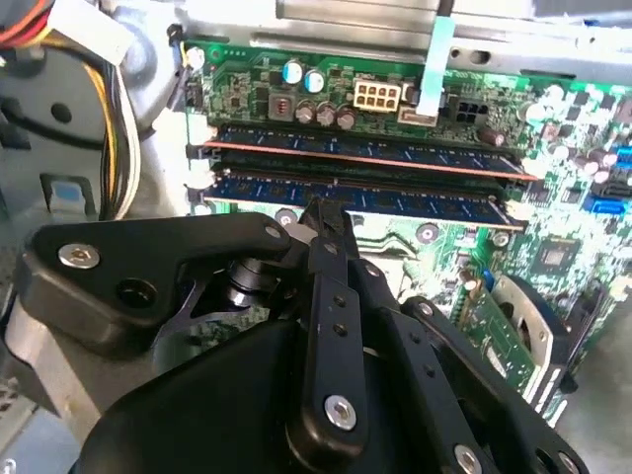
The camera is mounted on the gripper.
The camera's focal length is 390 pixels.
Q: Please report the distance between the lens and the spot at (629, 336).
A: Close to 0.215 m.
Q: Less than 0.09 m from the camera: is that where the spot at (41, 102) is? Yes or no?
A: no
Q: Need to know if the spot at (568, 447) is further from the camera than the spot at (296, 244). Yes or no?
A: no
